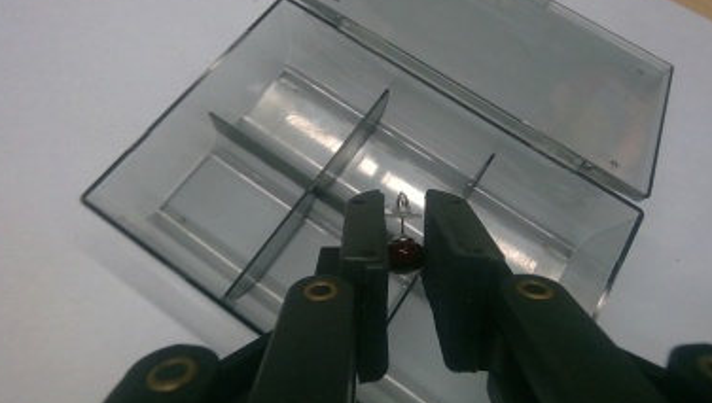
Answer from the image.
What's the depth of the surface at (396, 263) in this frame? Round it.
0.10m.
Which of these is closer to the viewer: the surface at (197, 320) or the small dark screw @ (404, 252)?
The small dark screw @ (404, 252).
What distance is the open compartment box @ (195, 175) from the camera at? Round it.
0.20m.
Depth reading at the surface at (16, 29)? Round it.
0.23m.
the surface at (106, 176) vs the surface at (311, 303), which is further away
The surface at (106, 176).
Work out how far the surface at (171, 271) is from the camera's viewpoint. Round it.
0.19m.
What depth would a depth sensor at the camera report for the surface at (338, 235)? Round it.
0.20m.
